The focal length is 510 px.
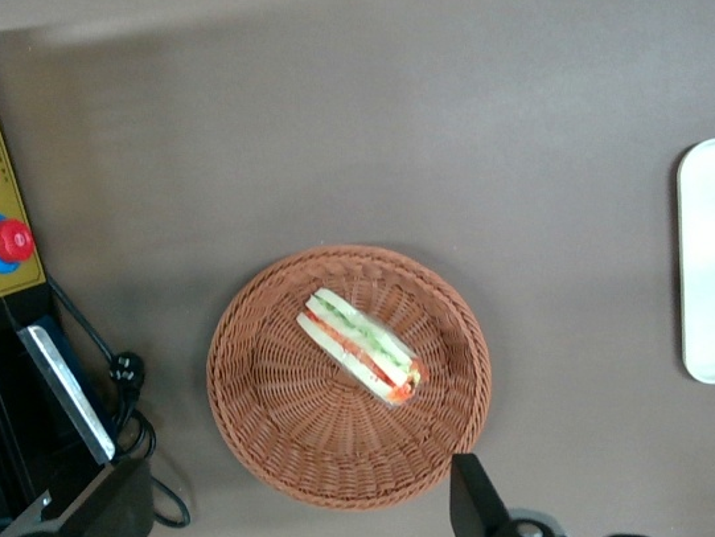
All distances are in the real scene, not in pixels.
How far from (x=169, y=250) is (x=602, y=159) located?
46.5cm

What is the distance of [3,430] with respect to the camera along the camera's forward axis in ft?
1.51

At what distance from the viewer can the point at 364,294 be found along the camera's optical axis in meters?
0.54

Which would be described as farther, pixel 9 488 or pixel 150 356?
pixel 150 356

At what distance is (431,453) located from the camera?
1.805ft

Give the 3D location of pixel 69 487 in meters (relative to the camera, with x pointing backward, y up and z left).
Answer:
(-0.509, -0.220, 0.289)

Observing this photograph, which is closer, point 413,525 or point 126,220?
point 126,220

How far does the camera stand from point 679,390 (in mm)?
564

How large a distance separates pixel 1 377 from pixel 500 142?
52.4 cm

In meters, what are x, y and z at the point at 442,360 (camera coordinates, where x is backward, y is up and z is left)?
(-0.554, -0.100, -0.093)

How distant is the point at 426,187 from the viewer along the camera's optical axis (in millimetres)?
537

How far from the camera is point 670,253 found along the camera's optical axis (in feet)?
1.76

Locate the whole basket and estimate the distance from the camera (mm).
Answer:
(272,430), 571 mm

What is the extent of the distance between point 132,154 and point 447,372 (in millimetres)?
406

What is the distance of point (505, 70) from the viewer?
0.51 meters

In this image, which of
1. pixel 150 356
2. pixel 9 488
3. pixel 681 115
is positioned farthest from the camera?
pixel 150 356

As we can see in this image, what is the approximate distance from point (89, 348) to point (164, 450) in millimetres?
147

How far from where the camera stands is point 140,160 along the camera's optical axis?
545mm
